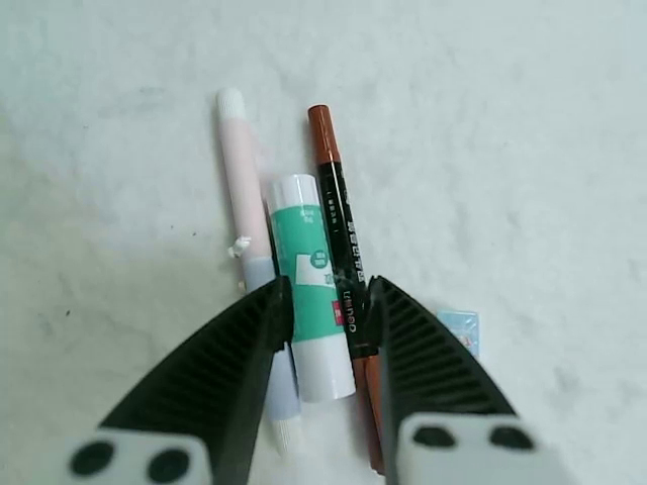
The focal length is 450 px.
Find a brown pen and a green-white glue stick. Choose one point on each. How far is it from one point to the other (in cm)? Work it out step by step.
Brown pen: at (329, 171), depth ≈ 18.3 cm
Green-white glue stick: at (307, 253), depth ≈ 16.9 cm
Gap in the image plane ≈ 3.4 cm
Depth gap = 18.3 - 16.9 = 1.4 cm
Straight-line distance = √(gap in the image plane² + depth gap²) = √(3.4² + 1.4²) = 3.7 cm
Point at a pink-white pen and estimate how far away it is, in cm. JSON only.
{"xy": [241, 182], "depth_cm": 18.5}
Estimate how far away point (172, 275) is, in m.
0.18
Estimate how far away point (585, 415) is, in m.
0.18
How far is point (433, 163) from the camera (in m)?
0.20
